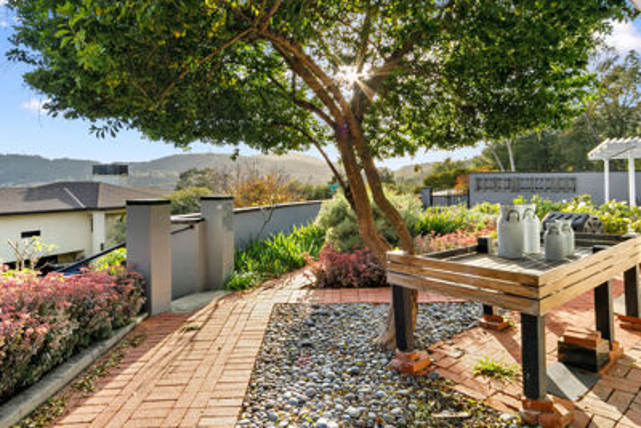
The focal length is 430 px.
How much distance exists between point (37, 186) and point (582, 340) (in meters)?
25.5

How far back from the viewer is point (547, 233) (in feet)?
10.4

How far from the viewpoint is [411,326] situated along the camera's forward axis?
338cm

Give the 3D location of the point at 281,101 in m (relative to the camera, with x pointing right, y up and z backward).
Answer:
(-0.41, 1.17, -4.35)

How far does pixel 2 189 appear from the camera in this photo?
66.9 ft

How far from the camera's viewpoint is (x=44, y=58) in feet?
10.2

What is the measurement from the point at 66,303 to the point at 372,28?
373 centimetres

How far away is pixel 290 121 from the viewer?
456 cm

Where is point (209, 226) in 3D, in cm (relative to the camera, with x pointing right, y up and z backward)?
(-168, -18, -635)

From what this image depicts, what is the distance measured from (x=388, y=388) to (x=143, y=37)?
282 centimetres

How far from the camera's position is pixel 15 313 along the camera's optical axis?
3.24 metres

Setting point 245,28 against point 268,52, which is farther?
point 268,52

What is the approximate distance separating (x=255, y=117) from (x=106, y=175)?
19.1m

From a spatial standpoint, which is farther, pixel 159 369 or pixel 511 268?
pixel 159 369

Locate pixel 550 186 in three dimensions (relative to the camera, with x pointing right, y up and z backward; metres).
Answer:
(8.54, 1.06, -15.96)

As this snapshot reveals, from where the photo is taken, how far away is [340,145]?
380 cm

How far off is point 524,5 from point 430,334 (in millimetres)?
2919

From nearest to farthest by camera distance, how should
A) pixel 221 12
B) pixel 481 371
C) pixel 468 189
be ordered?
pixel 221 12, pixel 481 371, pixel 468 189

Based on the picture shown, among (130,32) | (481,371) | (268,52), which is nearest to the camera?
(130,32)

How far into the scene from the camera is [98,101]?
10.9 ft

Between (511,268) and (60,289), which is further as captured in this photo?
(60,289)

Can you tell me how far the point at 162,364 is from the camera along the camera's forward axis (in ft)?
12.0

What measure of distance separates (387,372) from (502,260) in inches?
48.4
